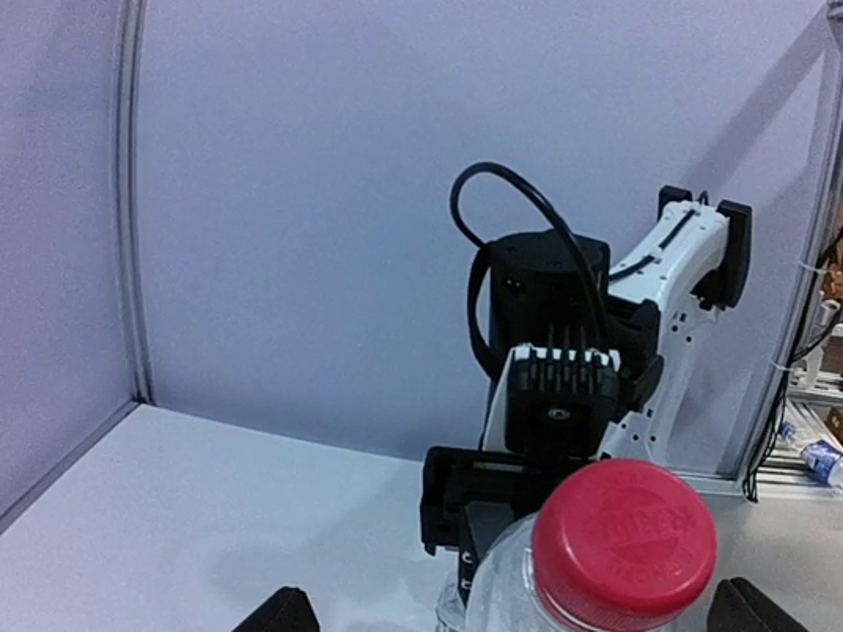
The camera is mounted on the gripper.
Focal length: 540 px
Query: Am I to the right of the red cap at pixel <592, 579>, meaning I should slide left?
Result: No
